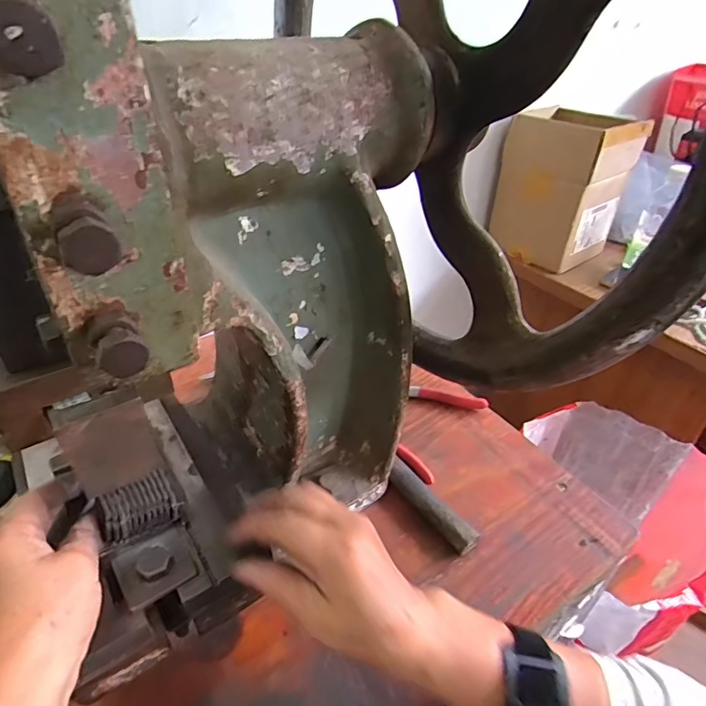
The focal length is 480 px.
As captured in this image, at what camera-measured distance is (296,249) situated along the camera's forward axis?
1.077ft

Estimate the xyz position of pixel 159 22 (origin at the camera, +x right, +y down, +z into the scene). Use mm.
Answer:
(-190, -323, 472)

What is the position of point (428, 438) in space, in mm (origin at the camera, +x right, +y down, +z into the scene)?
(80, 91, 514)

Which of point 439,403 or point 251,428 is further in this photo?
point 439,403

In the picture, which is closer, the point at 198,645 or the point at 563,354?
the point at 563,354

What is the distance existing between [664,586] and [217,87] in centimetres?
84.5

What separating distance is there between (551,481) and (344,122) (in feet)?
1.257

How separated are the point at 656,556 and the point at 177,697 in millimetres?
744

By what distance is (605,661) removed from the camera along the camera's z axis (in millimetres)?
283

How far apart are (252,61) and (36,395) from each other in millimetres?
196

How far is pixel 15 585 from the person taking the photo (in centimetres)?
22.9

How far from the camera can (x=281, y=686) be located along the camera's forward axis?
33.0cm

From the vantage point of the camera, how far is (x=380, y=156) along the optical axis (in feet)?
0.964

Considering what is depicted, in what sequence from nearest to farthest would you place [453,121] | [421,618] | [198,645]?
[421,618] < [453,121] < [198,645]

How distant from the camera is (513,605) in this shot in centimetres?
37.3

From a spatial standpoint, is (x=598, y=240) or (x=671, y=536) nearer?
(x=671, y=536)

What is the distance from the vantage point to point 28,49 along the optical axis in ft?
0.395

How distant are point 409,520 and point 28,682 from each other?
29.7cm

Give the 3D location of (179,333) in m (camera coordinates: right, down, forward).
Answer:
(-0.077, -0.009, 0.215)

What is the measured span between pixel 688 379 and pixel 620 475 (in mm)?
175

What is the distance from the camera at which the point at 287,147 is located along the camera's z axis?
25.0cm

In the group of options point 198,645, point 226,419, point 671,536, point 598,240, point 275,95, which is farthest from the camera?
point 598,240

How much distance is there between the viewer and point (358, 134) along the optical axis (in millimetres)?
271
